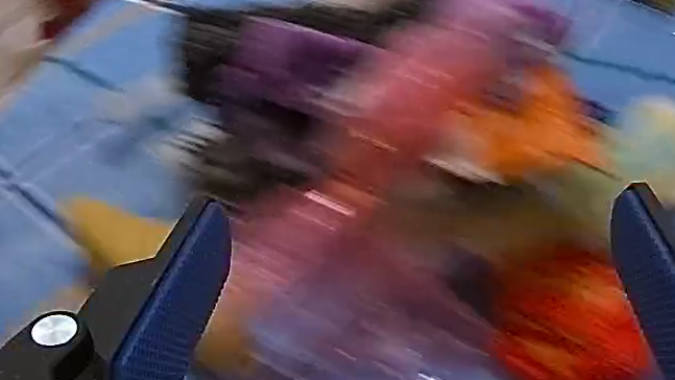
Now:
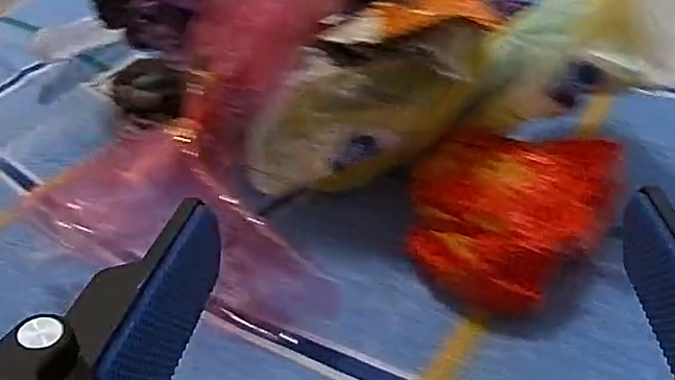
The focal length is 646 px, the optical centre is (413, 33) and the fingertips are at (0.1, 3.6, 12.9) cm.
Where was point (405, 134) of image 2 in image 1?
[493, 245]
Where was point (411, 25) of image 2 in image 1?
[518, 156]
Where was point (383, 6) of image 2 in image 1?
[483, 122]
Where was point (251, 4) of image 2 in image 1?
[363, 119]
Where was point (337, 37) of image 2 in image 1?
[447, 161]
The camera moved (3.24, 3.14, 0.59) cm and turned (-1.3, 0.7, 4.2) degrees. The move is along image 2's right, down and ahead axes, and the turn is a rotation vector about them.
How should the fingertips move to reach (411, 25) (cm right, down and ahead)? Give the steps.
Same point in image 1: (518, 156)
Lens distortion: small
Corrected for the turn = (518, 156) rotated by (1.3, -0.7, -4.2) degrees = (518, 133)
Parallax in y = 133 − 25 = 108 px
Pixels from centre = 133 − 33 = 100 px
Depth = (focal length × move down − pixels from centre × move ahead) / parallax = (646 × 3.14 − 100 × 0.59) / 108 = (2028.44 − 59) / 108 = 1969.44 / 108 = 18.2 cm
Right of the camera = (x − centre x) × depth / focal length = (411 − 413) × 18.2 / 646 = -0.1 cm
Down from the camera = (y − centre y) × depth / focal length = (25 − 33) × 18.2 / 646 = -0.2 cm
From the fingertips = (right, down, depth) − fingertips = (-0.1, -0.2, 18.2) − (0.1, 3.6, 12.9) = (-0.2, -3.8, 5.3) cm
Between the fingers? no
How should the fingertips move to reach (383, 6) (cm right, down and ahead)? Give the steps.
Same point in image 1: (483, 122)
Lens distortion: small
Corrected for the turn = (483, 122) rotated by (1.3, -0.7, -4.2) degrees = (481, 102)
Parallax in x = 481 − 383 = 98 px
Pixels from centre = 481 − 413 = 68 px
Depth = (focal length × move right − pixels from centre × move ahead) / parallax = (646 × 3.24 − 68 × 0.59) / 98 = (2093.04 − 40.12) / 98 = 2052.92 / 98 = 20.9 cm
Right of the camera = (x − centre x) × depth / focal length = (383 − 413) × 20.9 / 646 = -1.0 cm
Down from the camera = (y − centre y) × depth / focal length = (6 − 33) × 20.9 / 646 = -0.9 cm
From the fingertips = (right, down, depth) − fingertips = (-1.0, -0.9, 20.9) − (0.1, 3.6, 12.9) = (-1.1, -4.5, 8.0) cm
Between the fingers? no
